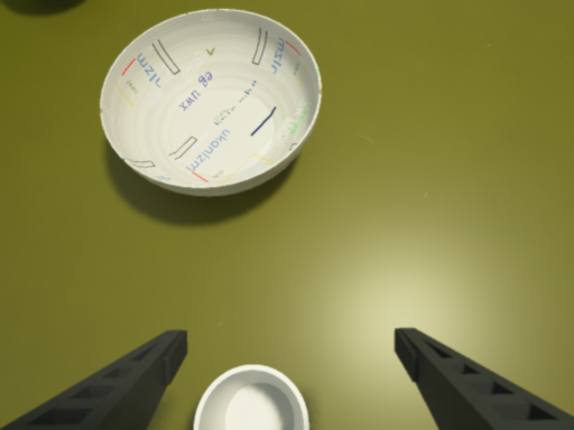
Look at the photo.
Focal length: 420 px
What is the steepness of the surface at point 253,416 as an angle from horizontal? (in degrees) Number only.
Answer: 0
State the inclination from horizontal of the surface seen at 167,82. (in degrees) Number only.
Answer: 43
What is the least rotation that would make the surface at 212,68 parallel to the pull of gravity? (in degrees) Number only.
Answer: 50
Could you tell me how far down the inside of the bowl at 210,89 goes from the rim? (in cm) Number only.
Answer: 4.4
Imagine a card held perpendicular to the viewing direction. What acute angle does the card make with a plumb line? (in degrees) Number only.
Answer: 67
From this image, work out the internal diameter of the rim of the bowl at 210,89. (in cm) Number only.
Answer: 13.4
